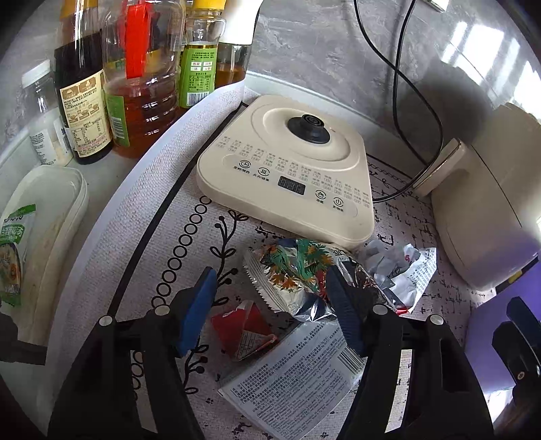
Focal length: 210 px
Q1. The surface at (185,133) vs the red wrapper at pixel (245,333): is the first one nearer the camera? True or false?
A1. False

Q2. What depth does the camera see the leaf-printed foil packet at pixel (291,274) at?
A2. Depth: 122 mm.

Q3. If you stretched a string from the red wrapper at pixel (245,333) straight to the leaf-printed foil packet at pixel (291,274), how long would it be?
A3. Roughly 52 mm in a straight line.

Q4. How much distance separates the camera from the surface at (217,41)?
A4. I'd say 169 mm.

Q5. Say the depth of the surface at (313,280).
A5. I'd say 124 mm.

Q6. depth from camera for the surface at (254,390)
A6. 86 mm from the camera.

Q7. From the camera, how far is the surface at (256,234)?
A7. Close to 174 mm.

